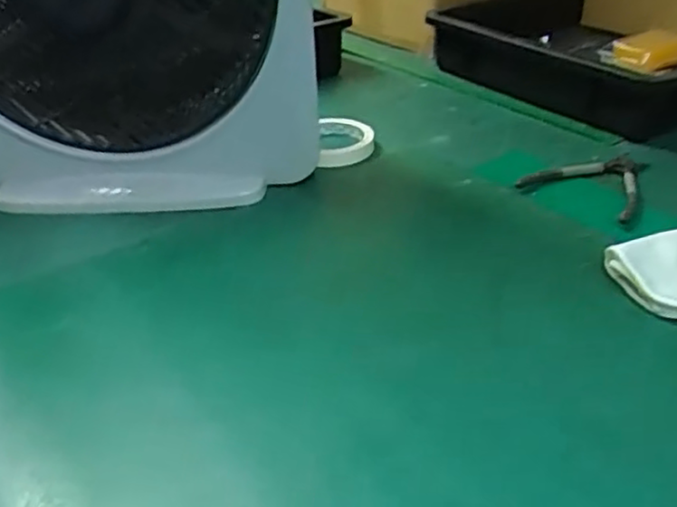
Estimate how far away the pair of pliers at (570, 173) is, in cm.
67.2
